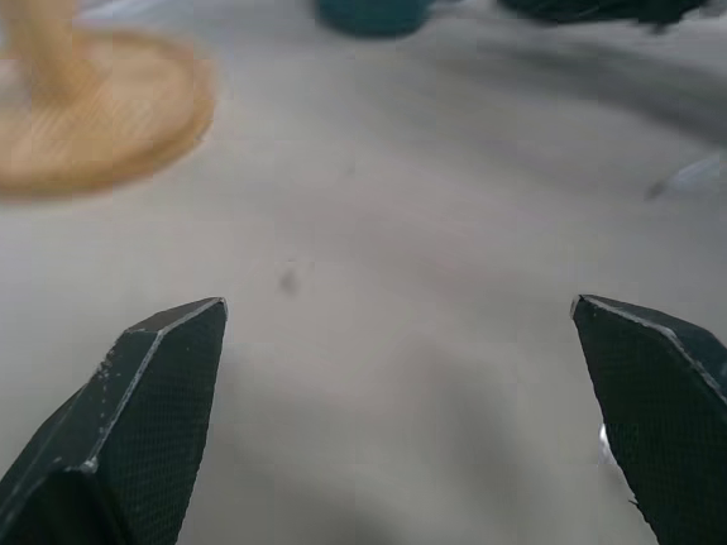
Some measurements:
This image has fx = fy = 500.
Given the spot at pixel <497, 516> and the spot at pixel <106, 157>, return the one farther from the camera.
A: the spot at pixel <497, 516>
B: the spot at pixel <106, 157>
B
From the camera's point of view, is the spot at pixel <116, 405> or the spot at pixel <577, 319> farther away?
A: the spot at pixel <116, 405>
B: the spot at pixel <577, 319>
B
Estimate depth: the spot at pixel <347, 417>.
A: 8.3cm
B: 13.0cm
B
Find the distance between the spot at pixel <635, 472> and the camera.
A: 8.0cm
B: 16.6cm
A
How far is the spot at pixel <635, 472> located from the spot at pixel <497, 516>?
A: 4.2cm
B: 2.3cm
A
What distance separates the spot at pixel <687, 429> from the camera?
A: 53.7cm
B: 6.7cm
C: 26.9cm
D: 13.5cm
B
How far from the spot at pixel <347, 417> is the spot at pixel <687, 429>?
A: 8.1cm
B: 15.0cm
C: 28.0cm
A
